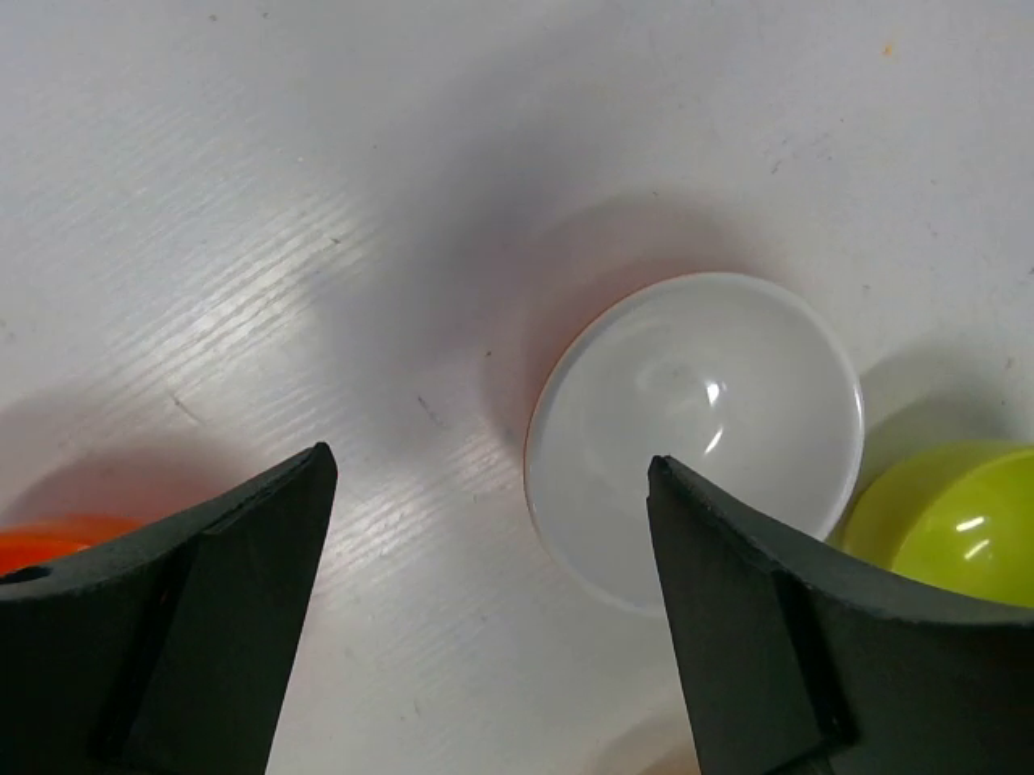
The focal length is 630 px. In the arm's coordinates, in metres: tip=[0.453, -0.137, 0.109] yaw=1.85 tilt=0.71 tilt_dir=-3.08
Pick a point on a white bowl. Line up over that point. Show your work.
White bowl: at (716, 372)
Going straight down, the gripper lands at: (457, 392)
Error right in the picture ≈ 0.103 m
Error up in the picture ≈ 0.007 m
Picture right, in the arm's axes = (cos(yaw), sin(yaw)) = (cos(1.85), sin(1.85)) = (-0.276, 0.961)
Picture up, in the arm's axes = (-sin(yaw), cos(yaw)) = (-0.961, -0.276)
Move = error right × picture right + error up × picture up = 0.103 × (-0.276, 0.961) + 0.007 × (-0.961, -0.276) = (-0.035, 0.097) m
Target = tip + move = (0.453, -0.137) + (-0.035, 0.097) = (0.418, -0.040) m
Length of the move = √((-0.035)² + 0.097²) = 0.103 m
Lined up before the move (within 0.02 m)? 0.103 ≥ 0.02, so no
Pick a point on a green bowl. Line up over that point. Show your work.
Green bowl: at (913, 528)
Going straight down, the gripper lands at: (457, 392)
Error right in the picture ≈ 0.157 m
Error up in the picture ≈ -0.043 m
Picture right, in the arm's axes = (cos(yaw), sin(yaw)) = (cos(1.85), sin(1.85)) = (-0.276, 0.961)
Picture up, in the arm's axes = (-sin(yaw), cos(yaw)) = (-0.961, -0.276)
Move = error right × picture right + error up × picture up = 0.157 × (-0.276, 0.961) + (-0.043) × (-0.961, -0.276) = (-0.002, 0.163) m
Target = tip + move = (0.453, -0.137) + (-0.002, 0.163) = (0.451, 0.026) m
Length of the move = √((-0.002)² + 0.163²) = 0.163 m
Lined up before the move (within 0.02 m)? 0.163 ≥ 0.02, so no
